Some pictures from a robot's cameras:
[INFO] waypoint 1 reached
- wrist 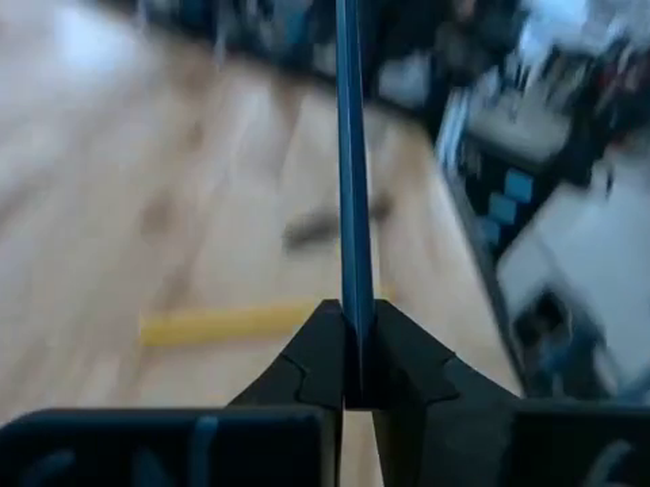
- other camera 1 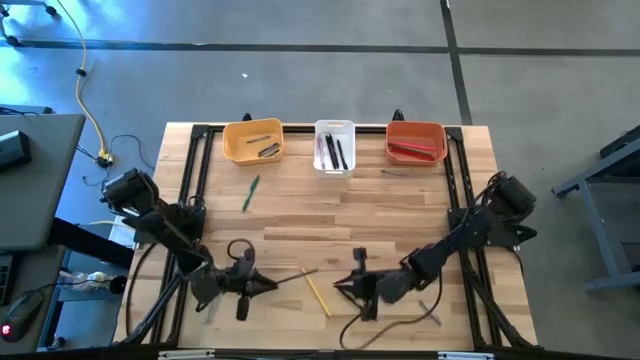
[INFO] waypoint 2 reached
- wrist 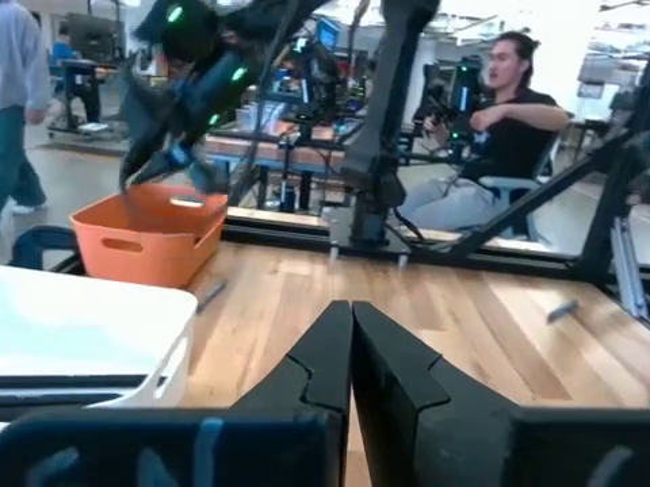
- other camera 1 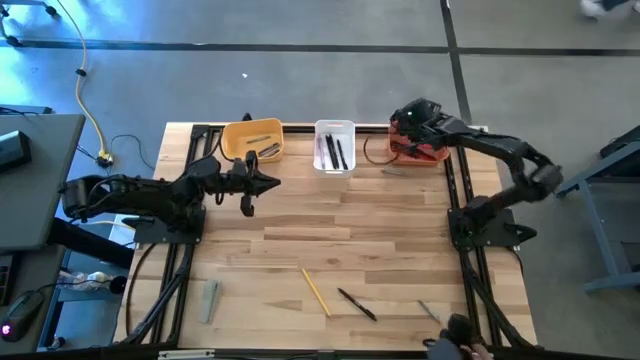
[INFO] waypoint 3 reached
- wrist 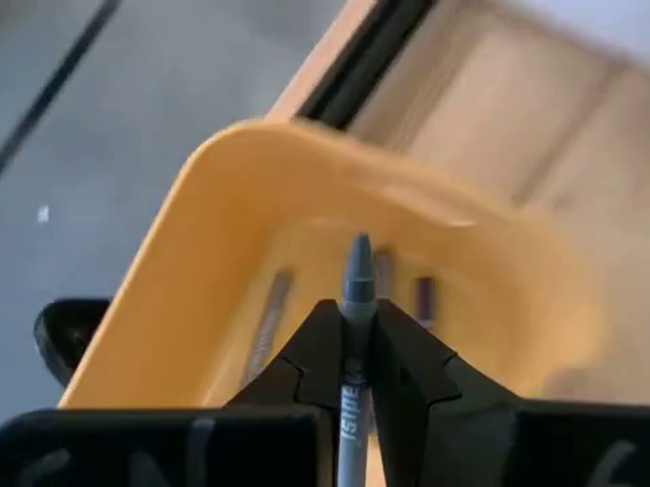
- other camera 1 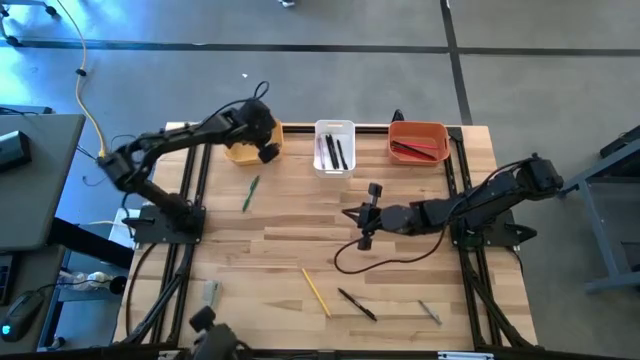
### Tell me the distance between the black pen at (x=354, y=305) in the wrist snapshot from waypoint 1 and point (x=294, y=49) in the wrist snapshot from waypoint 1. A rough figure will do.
58cm.

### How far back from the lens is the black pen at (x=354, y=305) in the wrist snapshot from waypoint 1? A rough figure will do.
10cm.

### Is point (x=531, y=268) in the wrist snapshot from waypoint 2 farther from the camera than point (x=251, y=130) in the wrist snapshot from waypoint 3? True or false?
True.

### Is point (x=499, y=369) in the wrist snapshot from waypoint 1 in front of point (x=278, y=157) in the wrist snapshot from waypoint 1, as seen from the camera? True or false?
True.

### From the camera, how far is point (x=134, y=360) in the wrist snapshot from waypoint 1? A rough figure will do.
20cm.

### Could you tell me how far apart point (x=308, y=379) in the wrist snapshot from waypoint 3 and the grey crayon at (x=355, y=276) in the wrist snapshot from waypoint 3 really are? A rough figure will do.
4cm.

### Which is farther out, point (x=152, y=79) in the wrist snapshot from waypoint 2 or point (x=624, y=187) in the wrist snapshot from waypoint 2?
Point (x=624, y=187) in the wrist snapshot from waypoint 2.

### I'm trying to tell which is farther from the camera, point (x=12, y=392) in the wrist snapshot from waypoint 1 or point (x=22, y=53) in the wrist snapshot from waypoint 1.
Point (x=22, y=53) in the wrist snapshot from waypoint 1.

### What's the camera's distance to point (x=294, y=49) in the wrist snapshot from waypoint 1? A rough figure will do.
60cm.

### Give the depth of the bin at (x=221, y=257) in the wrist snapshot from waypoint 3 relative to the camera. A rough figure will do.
21cm.

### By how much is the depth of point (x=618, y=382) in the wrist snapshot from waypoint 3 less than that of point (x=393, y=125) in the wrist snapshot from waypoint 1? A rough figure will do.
44cm.

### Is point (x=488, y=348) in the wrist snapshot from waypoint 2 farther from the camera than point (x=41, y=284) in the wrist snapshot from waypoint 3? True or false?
False.

